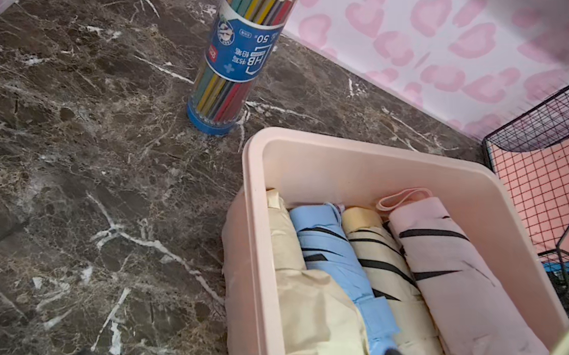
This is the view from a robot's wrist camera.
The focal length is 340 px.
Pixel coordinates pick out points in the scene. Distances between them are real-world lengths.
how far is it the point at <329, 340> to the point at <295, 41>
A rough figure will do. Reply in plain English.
My estimate is 48 centimetres.
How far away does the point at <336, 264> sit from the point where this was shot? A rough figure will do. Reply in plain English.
Depth: 33 centimetres.
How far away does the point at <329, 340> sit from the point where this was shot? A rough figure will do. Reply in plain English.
Maybe 25 centimetres.
